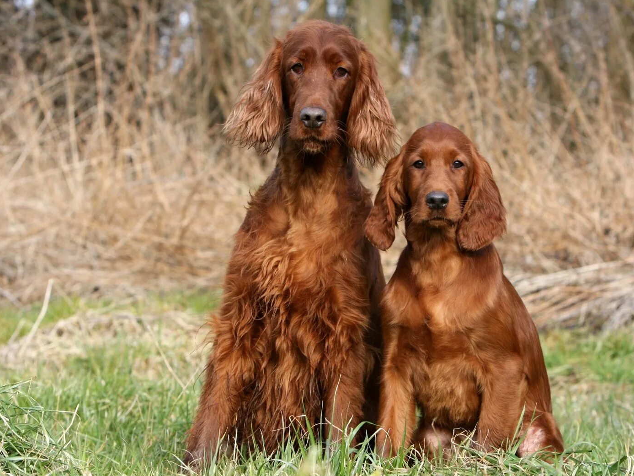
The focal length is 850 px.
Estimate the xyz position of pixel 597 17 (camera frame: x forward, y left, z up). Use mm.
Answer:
(10444, -3401, 2677)

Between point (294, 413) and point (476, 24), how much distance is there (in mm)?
8116

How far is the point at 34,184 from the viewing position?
23.6 ft

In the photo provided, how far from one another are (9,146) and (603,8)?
7055mm

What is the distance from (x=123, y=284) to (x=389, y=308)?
377 cm

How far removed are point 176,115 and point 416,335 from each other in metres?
5.91

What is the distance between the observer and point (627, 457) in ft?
8.16

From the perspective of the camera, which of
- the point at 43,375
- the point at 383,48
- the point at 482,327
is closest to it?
the point at 482,327

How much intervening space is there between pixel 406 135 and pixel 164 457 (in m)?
4.53

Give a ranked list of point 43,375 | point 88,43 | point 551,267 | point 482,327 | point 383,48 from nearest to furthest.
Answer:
point 482,327, point 43,375, point 551,267, point 383,48, point 88,43

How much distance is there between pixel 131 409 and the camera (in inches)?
139

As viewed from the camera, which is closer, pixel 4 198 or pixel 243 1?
pixel 4 198

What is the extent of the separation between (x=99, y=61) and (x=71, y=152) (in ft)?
3.51

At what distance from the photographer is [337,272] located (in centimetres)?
293

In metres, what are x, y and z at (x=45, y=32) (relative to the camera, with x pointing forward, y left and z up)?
(10.57, 3.36, 2.55)

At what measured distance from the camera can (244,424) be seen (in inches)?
124

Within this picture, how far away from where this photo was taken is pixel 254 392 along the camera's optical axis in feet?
10.1

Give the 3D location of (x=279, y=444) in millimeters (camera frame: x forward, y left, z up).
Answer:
(2936, 129, -710)

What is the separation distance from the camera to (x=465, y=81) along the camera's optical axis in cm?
676

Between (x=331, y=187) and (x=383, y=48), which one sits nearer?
(x=331, y=187)

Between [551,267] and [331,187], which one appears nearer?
[331,187]

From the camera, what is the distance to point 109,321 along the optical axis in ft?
17.1

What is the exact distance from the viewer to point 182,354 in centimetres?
482
